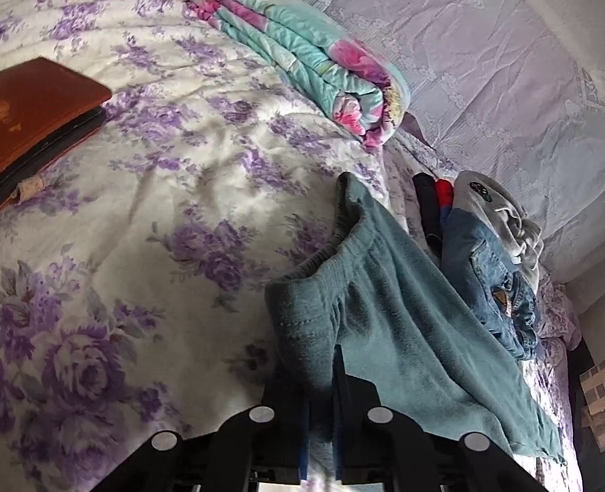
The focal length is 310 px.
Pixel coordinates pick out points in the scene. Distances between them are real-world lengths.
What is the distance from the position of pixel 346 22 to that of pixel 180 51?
622 millimetres

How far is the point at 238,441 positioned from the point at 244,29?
0.509 m

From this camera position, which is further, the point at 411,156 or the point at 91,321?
the point at 411,156

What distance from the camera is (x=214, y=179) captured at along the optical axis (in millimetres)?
171

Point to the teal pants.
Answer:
[402,311]

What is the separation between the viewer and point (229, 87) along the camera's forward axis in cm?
27.0

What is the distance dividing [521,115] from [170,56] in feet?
2.798

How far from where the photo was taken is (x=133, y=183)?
131 millimetres

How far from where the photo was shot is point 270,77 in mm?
364

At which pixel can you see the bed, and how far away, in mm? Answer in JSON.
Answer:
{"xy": [129, 230], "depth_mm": 114}

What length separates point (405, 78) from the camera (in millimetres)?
715

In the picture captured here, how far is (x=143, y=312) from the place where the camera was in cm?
9.7

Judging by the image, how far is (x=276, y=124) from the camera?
0.943ft

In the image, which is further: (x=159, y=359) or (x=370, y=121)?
(x=370, y=121)

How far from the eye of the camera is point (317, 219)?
0.214m

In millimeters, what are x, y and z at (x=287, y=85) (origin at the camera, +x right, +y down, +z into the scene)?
(-22, -218, 382)

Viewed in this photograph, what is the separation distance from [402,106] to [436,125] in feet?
1.309

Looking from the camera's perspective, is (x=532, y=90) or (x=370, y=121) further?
(x=532, y=90)

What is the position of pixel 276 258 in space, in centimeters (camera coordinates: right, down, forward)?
(-1.4, 0.7, 16.3)
